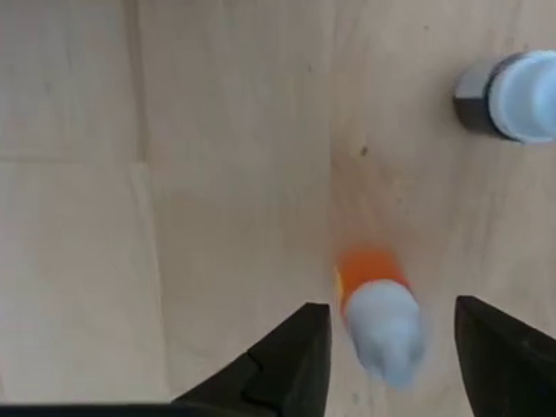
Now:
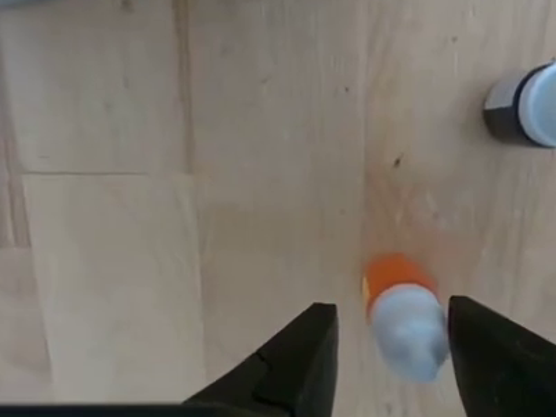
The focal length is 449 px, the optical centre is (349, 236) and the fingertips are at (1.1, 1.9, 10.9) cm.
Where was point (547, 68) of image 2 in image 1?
[519, 60]
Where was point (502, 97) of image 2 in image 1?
[473, 87]
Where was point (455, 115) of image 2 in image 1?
[424, 101]
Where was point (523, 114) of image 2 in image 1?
[494, 107]
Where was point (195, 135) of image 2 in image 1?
[148, 119]
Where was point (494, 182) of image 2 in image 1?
[463, 171]
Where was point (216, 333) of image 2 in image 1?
[177, 332]
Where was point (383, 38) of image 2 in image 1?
[350, 14]
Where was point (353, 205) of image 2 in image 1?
[319, 196]
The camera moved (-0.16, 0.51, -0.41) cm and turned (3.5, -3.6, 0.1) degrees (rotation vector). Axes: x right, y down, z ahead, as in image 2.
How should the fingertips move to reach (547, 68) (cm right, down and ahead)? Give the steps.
Same point in image 1: (519, 60)
Lens distortion: small
Corrected for the turn = (519, 60) rotated by (-3.5, 3.6, -0.1) degrees = (548, 87)
Shift in y = 87 - 68 = 19 px
Pixels from centre = 87 - 236 = -149 px
Depth = (focal length · move down - pixels from centre · move ahead) / shift = (449 · 0.51 - (-149) · (-0.41)) / 19 = (228.99 - 61.09) / 19 = 167.9 / 19 = 8.8 cm
Right of the camera = (x - centre x) · depth / focal length = (547 - 349) · 8.8 / 449 = 3.9 cm
Down from the camera = (y - centre y) · depth / focal length = (68 - 236) · 8.8 / 449 = -3.3 cm
Offset = (right, down, depth) - fingertips = (3.9, -3.3, 8.8) - (1.1, 1.9, 10.9) = (2.8, -5.2, -2.1) cm
Would the fingertips close on that exact spot? no
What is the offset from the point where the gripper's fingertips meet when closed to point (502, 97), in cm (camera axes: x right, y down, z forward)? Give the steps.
Same point in image 1: (473, 87)
Lens distortion: small
Corrected for the turn = (473, 87) rotated by (-3.5, 3.6, -0.1) degrees = (501, 114)
Shift in y = 114 - 97 = 17 px
Pixels from centre = 114 - 236 = -122 px
Depth = (focal length · move down - pixels from centre · move ahead) / shift = (449 · 0.51 - (-122) · (-0.41)) / 17 = (228.99 - 50.02) / 17 = 178.97 / 17 = 10.5 cm
Right of the camera = (x - centre x) · depth / focal length = (502 - 349) · 10.5 / 449 = 3.6 cm
Down from the camera = (y - centre y) · depth / focal length = (97 - 236) · 10.5 / 449 = -3.3 cm
Offset = (right, down, depth) - fingertips = (3.6, -3.3, 10.5) - (1.1, 1.9, 10.9) = (2.5, -5.2, -0.4) cm
Would the fingertips close on that exact spot? no
